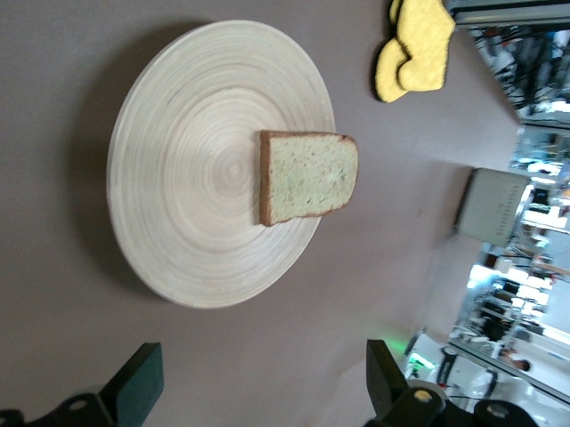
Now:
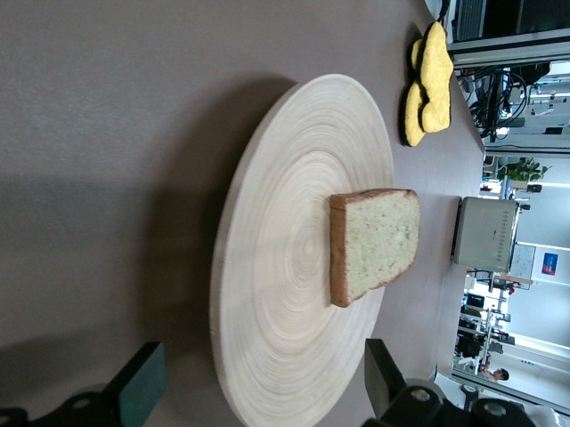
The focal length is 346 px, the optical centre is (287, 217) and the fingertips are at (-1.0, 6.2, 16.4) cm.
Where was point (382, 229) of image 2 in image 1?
[312, 166]
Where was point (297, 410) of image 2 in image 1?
[205, 291]
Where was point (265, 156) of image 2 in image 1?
[163, 81]
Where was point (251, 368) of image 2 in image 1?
[156, 244]
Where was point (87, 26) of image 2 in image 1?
out of view
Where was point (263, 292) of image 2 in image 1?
[176, 193]
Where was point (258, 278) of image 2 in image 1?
[170, 181]
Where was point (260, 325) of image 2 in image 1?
[171, 217]
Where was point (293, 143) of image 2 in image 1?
[206, 77]
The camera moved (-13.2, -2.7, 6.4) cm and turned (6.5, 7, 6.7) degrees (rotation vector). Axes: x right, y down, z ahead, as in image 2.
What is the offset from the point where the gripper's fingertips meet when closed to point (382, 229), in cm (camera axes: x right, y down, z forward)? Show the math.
In image 1: (312, 166)
Lens distortion: small
Without the rotation = (312, 166) rotated by (-6.5, -7, -6.7) degrees = (266, 206)
Disparity in x = 266 - 382 = -116 px
Pixels from centre = 266 - 287 = -21 px
Depth = (focal length * move right - pixels from centre * move ahead) / disparity = (346 * (-13.2) - (-21) * 6.4) / (-116) = (-4567.2 - (-134.4)) / (-116) = -4432.8 / (-116) = 38.2 cm
Right of the camera = (x - centre x) * depth / focal length = (382 - 287) * 38.2 / 346 = 10.5 cm
Down from the camera = (y - centre y) * depth / focal length = (229 - 217) * 38.2 / 346 = 1.3 cm
Offset = (right, down, depth) - fingertips = (10.5, 1.3, 38.2) - (-1.0, 6.2, 16.4) = (11.5, -4.9, 21.8) cm
Between the fingers? no
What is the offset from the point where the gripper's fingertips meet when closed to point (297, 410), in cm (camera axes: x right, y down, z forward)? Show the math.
In image 1: (205, 291)
Lens distortion: small
Without the rotation = (205, 291) rotated by (-6.5, -7, -6.7) degrees = (168, 349)
Disparity in x = 168 - 297 = -129 px
Pixels from centre = 168 - 287 = -119 px
Depth = (focal length * move right - pixels from centre * move ahead) / disparity = (346 * (-13.2) - (-119) * 6.4) / (-129) = (-4567.2 - (-761.6)) / (-129) = -3805.6 / (-129) = 29.5 cm
Right of the camera: about 0.8 cm
Down from the camera: about 16.6 cm
Offset = (right, down, depth) - fingertips = (0.8, 16.6, 29.5) - (-1.0, 6.2, 16.4) = (1.8, 10.4, 13.1) cm
Between the fingers? no
